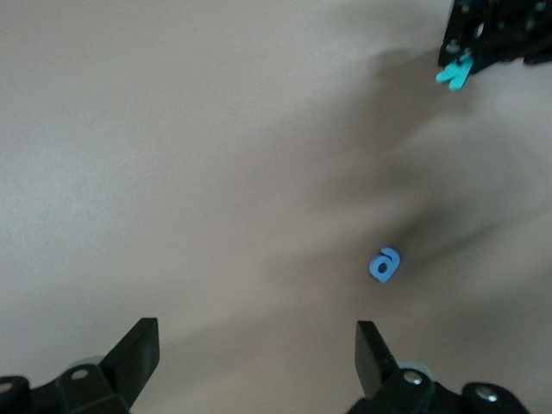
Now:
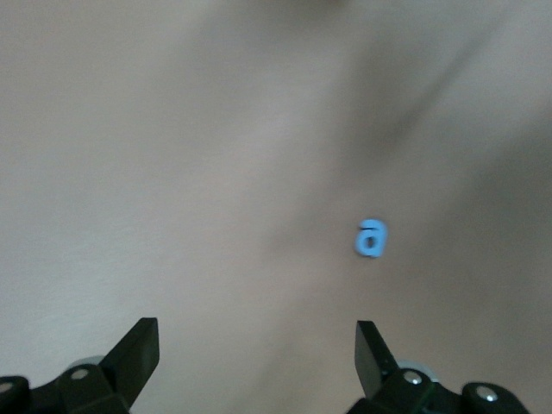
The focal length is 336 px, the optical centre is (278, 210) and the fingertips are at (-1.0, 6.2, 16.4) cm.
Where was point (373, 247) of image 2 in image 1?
[385, 272]
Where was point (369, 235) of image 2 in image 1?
[383, 261]
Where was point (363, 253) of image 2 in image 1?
[374, 275]
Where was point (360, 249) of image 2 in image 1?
[372, 270]
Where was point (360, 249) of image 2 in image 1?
[372, 270]
